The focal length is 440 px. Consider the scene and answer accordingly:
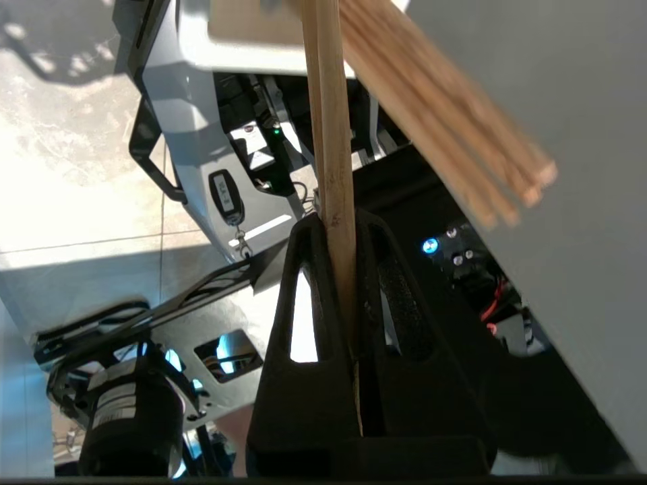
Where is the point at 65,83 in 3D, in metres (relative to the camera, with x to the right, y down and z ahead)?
(-0.408, -0.251, 0.667)

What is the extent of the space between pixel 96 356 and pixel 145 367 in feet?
0.161

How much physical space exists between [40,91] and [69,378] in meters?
0.495

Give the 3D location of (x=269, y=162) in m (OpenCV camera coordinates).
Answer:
(-0.082, -0.118, 0.645)

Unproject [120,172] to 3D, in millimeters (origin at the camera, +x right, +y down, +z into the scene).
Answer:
(-399, -136, 836)

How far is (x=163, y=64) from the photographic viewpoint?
0.486 m

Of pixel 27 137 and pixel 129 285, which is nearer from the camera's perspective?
pixel 27 137

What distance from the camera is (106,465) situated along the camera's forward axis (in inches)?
13.98

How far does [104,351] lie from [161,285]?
81.9 cm

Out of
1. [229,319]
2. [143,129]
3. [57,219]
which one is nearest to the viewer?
[229,319]

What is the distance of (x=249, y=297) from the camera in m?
0.396

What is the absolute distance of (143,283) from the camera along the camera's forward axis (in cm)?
114.2

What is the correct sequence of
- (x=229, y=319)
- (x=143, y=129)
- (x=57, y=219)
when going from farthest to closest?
(x=57, y=219) > (x=143, y=129) > (x=229, y=319)

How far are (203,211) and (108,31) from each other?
30.0cm

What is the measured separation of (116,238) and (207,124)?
0.560 m

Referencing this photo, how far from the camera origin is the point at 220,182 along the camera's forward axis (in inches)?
17.52

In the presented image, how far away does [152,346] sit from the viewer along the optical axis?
0.404 metres

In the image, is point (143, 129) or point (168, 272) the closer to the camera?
point (143, 129)

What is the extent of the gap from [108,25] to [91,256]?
1.813 ft

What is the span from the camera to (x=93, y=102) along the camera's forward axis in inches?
27.86

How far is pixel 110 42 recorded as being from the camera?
648 mm

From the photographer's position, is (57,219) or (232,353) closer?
(232,353)

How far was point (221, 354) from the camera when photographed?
423 mm
